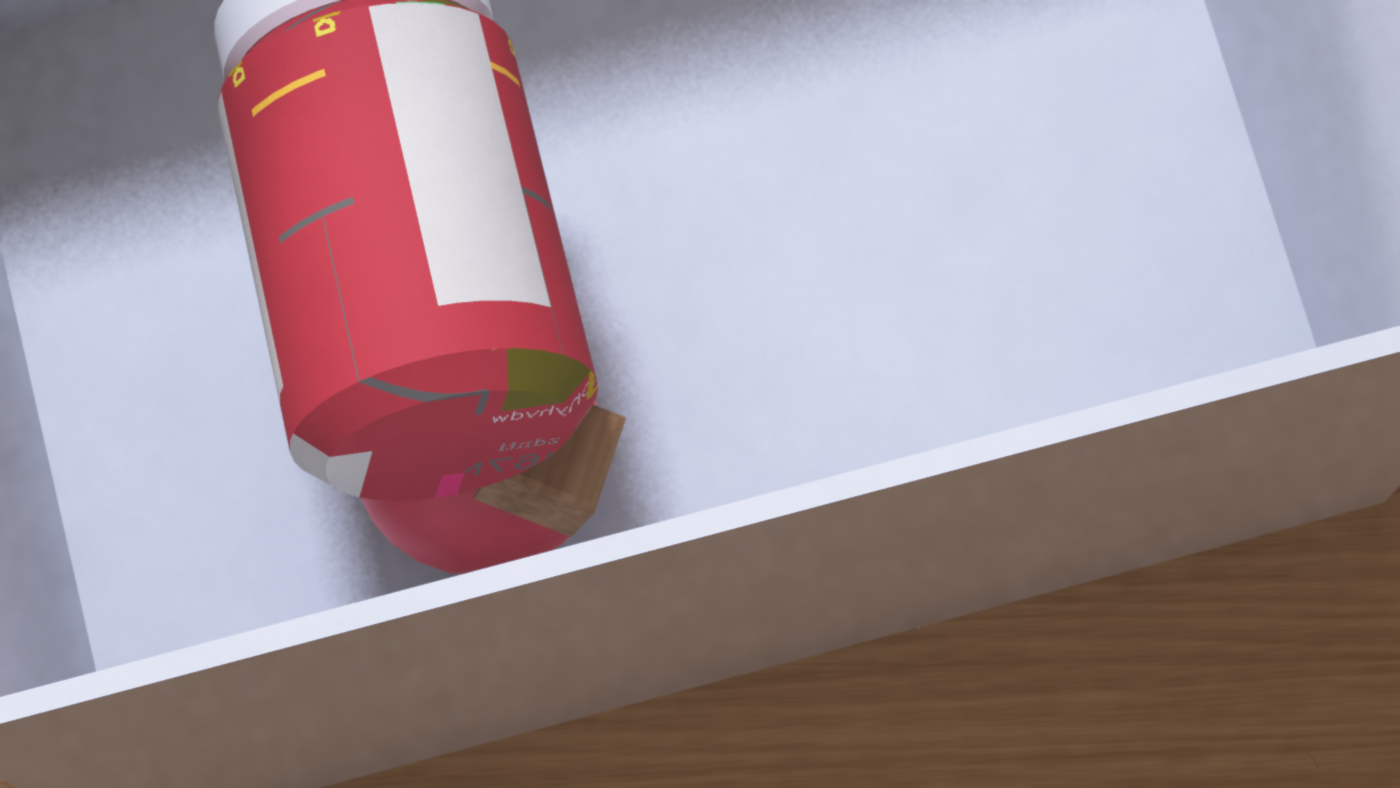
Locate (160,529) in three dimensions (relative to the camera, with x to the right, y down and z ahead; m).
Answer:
(-0.124, 0.031, 0.753)

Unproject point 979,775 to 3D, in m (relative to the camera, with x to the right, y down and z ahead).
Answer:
(0.063, 0.086, 0.740)

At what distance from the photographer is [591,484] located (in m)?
0.678

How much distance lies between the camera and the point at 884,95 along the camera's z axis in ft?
2.544

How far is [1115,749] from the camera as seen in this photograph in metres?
0.741

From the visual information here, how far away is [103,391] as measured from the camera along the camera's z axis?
0.761m

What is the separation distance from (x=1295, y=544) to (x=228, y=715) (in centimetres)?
26.1

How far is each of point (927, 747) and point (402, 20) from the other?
212 millimetres

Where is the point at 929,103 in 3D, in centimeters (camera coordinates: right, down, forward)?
(5.4, -6.9, 77.5)

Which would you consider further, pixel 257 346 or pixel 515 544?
pixel 257 346

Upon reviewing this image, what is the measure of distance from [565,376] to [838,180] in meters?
0.155

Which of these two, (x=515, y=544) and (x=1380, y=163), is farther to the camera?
(x=515, y=544)

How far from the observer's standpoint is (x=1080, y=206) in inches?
30.24

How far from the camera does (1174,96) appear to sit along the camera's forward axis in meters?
0.774

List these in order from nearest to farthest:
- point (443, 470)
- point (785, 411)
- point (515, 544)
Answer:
point (443, 470), point (515, 544), point (785, 411)

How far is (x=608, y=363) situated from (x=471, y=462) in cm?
11.2

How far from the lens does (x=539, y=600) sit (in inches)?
23.52

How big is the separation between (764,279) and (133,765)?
0.199 metres

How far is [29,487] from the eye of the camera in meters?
0.720

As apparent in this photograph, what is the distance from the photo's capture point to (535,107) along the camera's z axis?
776 mm

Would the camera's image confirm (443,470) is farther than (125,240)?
No

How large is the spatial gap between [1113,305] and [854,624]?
0.104 meters

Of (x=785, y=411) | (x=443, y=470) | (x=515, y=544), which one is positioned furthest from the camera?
(x=785, y=411)
